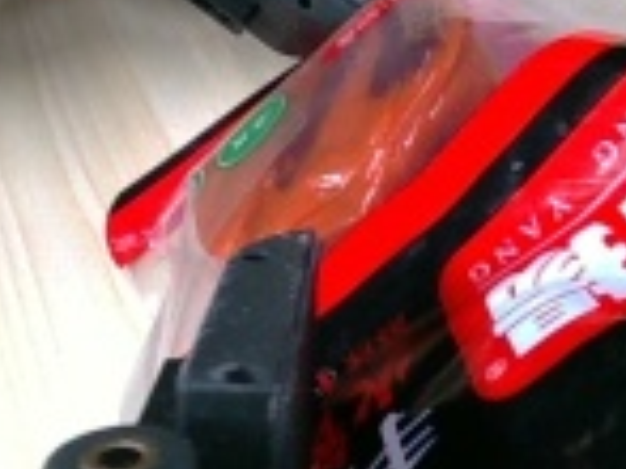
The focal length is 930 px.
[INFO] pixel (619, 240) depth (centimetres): 9.2
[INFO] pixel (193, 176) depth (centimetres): 17.2
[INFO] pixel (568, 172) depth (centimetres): 9.9
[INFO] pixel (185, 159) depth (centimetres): 19.5
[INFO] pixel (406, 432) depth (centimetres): 8.1
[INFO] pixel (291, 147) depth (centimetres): 14.8
